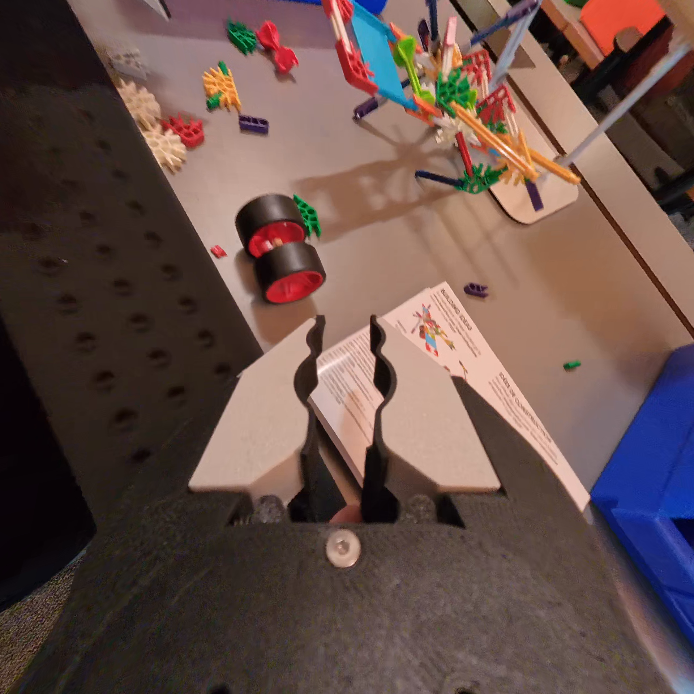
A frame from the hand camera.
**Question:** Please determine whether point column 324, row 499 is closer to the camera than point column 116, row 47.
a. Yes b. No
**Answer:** a

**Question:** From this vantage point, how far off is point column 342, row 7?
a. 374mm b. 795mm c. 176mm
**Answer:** c

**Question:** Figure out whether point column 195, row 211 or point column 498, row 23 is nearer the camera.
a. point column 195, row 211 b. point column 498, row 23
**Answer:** a

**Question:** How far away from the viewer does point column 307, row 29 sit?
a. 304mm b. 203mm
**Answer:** a

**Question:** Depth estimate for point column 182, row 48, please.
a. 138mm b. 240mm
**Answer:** b

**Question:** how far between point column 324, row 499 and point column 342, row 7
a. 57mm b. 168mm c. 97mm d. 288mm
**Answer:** d

